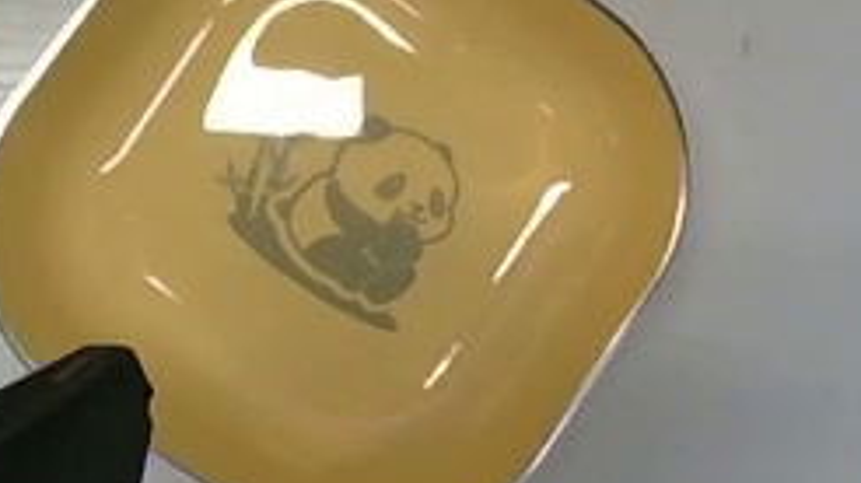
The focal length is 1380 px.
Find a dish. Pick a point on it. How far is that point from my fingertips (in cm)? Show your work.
Where the fingertips would meet: pixel (507, 387), depth ≈ 14.9 cm
Dish: pixel (334, 159), depth ≈ 34.4 cm
Forward = object depth - fingertip depth = 34.4 - 14.9 = 19.5 cm
Right of the fingertips ≈ -5.1 cm
Down from the fingertips ≈ -3.5 cm
Straight-line distance = sqrt(forward^2 + right^2 + down^2) = sqrt(19.5^2 + (-5.1)^2 + (-3.5)^2) = 20.5 cm
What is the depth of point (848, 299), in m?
0.371
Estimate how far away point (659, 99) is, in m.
0.331
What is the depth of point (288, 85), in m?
0.341
